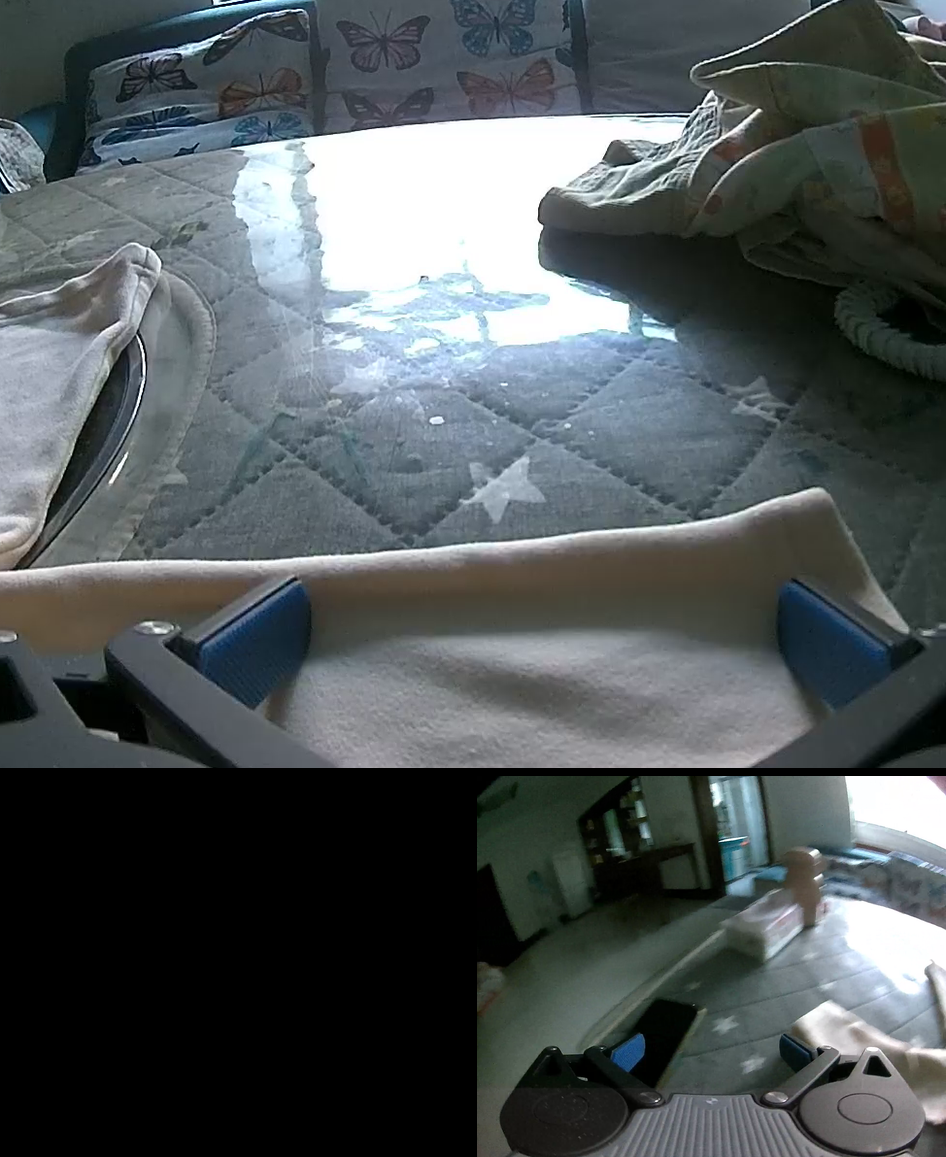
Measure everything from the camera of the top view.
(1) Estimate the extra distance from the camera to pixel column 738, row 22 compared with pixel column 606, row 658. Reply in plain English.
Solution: 140.2 cm, approximately.
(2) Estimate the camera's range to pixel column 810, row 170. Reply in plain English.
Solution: Around 23.5 cm.
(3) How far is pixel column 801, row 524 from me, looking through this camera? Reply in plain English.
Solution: I'd estimate 12.7 cm.
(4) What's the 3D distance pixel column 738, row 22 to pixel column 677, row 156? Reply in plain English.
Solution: About 155.4 cm apart.
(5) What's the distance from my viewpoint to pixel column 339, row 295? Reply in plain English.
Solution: It's 29.3 cm away.
